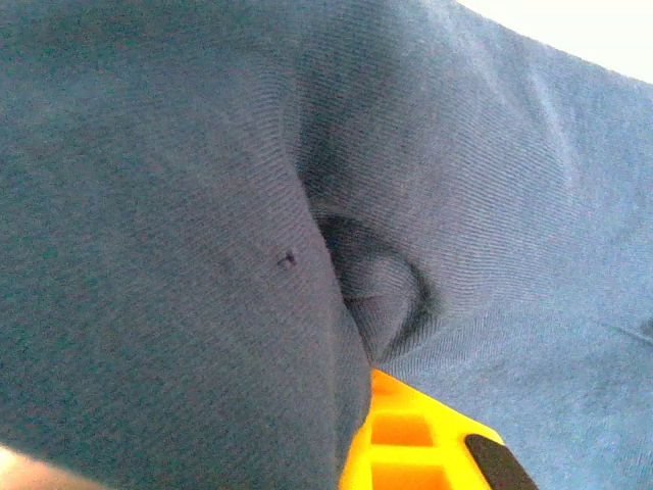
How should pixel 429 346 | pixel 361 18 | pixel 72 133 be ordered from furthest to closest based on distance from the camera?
1. pixel 429 346
2. pixel 361 18
3. pixel 72 133

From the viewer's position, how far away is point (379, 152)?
81mm

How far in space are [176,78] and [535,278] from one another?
0.323 ft

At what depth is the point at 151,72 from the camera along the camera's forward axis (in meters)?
0.061

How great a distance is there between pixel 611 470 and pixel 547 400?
42mm

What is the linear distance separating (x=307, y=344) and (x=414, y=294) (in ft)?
0.138

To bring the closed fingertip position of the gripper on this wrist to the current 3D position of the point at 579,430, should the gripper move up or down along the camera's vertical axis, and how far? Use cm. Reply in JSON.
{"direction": "down", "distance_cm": 3.1}

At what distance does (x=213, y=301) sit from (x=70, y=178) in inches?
0.97

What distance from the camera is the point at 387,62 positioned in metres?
0.079

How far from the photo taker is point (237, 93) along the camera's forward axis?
0.214 ft

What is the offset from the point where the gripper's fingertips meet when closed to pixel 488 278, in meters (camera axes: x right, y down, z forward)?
(0.038, -0.027, 0.005)

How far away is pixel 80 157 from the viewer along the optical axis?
0.054m

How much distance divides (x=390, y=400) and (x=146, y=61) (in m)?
0.071

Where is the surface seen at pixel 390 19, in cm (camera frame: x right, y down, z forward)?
(1.2, -4.4, 7.8)

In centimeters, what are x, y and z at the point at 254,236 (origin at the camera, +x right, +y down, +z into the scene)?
(-1.1, -0.1, 6.1)

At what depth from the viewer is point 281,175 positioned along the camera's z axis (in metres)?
0.068

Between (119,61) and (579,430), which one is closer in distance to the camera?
(119,61)

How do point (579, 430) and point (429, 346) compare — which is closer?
point (429, 346)

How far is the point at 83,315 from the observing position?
0.046 meters

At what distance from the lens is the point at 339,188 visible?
0.267 ft

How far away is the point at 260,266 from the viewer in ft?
0.199

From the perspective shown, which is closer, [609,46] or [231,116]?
[231,116]

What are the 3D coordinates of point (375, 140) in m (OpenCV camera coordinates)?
(0.010, -0.021, 0.080)

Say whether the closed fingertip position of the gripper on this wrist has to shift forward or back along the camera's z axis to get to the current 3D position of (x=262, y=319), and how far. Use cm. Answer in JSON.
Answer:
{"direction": "back", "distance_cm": 3.6}

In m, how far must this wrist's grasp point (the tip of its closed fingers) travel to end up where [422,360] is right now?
0.029

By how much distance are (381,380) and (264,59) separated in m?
0.066

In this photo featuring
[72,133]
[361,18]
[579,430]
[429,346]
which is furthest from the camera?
[579,430]
